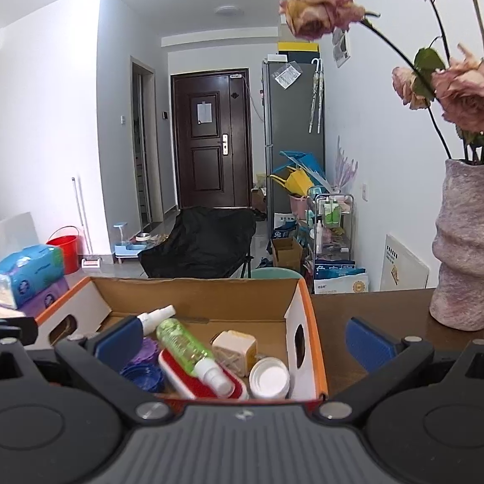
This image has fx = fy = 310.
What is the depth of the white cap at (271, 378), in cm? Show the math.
Actual span ≈ 4.0 cm
Endpoints: (248, 378), (290, 378)
Apparent span = 290 - 248 = 42 px
Depth = focal length · actual span / apparent span = 310 · 4.0 / 42 = 29.5 cm
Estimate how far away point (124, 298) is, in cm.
44.2
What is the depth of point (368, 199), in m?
1.588
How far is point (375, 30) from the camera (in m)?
0.232
